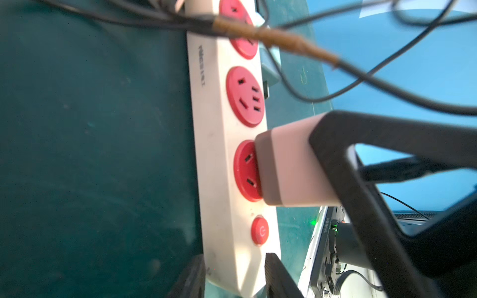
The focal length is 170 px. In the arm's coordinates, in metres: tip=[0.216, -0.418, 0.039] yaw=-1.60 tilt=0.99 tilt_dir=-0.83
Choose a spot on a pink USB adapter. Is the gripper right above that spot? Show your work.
Pink USB adapter: at (289, 167)
Spot straight below the gripper: (235, 253)
Error right in the picture ≈ 0.010 m
Error up in the picture ≈ 0.044 m
Picture right, in the arm's axes = (cos(yaw), sin(yaw)) = (cos(-1.60), sin(-1.60)) = (-0.029, -1.000)
Picture up, in the arm's axes = (-sin(yaw), cos(yaw)) = (1.000, -0.029)
Move = error right × picture right + error up × picture up = 0.010 × (-0.029, -1.000) + 0.044 × (1.000, -0.029) = (0.044, -0.011) m
Goal = tip + move = (0.216, -0.418) + (0.044, -0.011) = (0.260, -0.429) m
Length of the move = √(0.044² + (-0.011)²) = 0.045 m
Lined up (within 0.02 m)? 0.045 ≥ 0.02, so no
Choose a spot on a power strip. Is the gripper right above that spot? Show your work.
Power strip: at (206, 129)
Spot straight below the gripper: (235, 253)
Error right in the picture ≈ -0.012 m
Error up in the picture ≈ 0.070 m
Picture right, in the arm's axes = (cos(yaw), sin(yaw)) = (cos(-1.60), sin(-1.60)) = (-0.029, -1.000)
Picture up, in the arm's axes = (-sin(yaw), cos(yaw)) = (1.000, -0.029)
Move = error right × picture right + error up × picture up = -0.012 × (-0.029, -1.000) + 0.070 × (1.000, -0.029) = (0.070, 0.010) m
Goal = tip + move = (0.216, -0.418) + (0.070, 0.010) = (0.286, -0.408) m
Length of the move = √(0.070² + 0.010²) = 0.071 m
Lined up (within 0.02 m)? 0.071 ≥ 0.02, so no
